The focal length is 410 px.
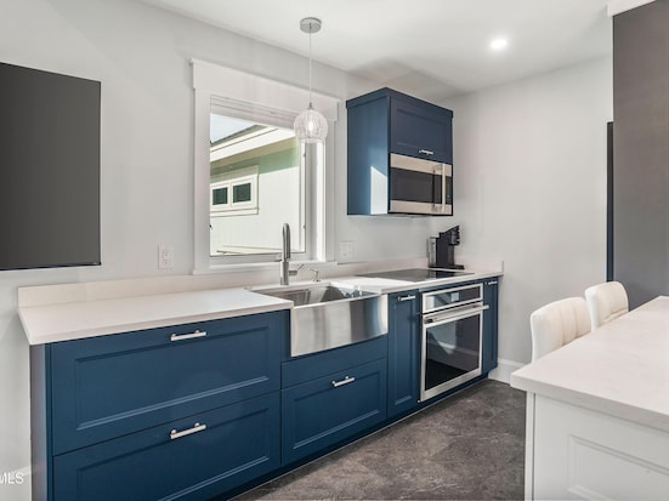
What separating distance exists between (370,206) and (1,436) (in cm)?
238

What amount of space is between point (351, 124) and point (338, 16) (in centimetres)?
88

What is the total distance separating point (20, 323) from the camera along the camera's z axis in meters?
1.73

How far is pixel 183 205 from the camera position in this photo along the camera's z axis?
2249 mm

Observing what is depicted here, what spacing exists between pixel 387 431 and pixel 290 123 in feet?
6.90

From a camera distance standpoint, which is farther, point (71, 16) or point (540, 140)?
point (540, 140)

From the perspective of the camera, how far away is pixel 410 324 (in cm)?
260

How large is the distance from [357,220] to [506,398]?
1.72m

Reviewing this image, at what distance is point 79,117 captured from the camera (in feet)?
5.71

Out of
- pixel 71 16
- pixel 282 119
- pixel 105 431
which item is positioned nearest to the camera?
pixel 105 431

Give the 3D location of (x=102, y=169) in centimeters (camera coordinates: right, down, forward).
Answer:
(-113, -40, 195)

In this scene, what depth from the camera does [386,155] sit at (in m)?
2.87

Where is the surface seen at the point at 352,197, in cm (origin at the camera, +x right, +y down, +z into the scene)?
(13, -40, 309)

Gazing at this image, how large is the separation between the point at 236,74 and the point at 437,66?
4.91ft

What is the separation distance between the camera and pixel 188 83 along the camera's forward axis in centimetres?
225

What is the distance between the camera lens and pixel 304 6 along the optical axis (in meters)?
2.18

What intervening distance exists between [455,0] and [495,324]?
7.85 ft

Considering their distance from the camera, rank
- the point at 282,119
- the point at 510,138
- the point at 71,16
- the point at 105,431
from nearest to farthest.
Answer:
the point at 105,431
the point at 71,16
the point at 282,119
the point at 510,138

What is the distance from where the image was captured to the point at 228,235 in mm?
2614

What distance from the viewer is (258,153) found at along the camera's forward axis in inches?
109

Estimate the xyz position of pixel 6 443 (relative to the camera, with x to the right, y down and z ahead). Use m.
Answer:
(-1.41, 0.83, 1.70)

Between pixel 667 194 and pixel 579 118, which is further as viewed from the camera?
pixel 579 118

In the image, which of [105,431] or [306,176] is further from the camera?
[306,176]
